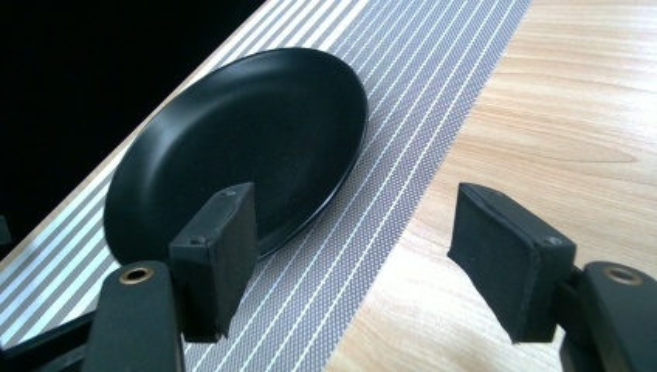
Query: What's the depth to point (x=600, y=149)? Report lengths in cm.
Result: 17.4
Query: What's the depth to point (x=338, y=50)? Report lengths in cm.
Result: 30.9
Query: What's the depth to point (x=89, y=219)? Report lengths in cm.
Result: 29.6
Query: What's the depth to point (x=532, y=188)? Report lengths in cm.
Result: 17.5
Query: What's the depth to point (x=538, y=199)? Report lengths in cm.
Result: 17.1
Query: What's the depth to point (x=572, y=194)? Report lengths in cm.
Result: 16.6
